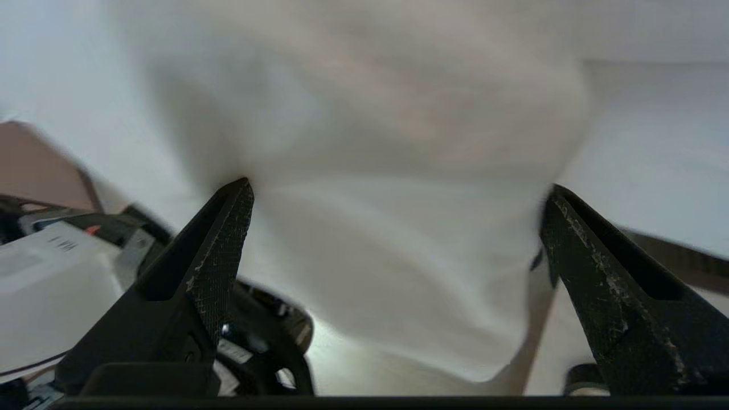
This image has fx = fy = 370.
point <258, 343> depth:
315 mm
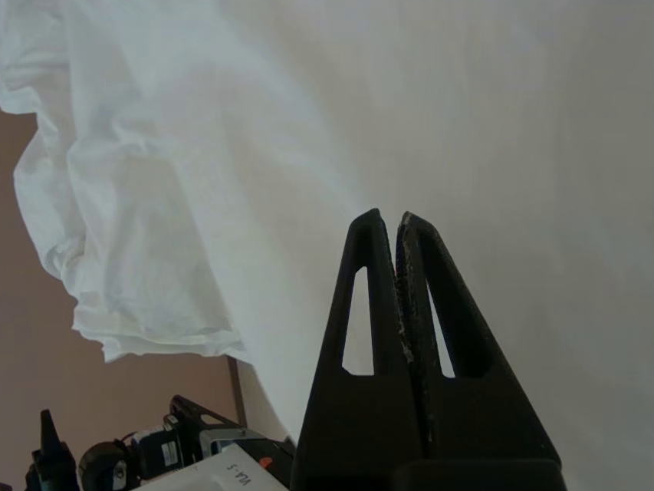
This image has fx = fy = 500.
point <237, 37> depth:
223 mm
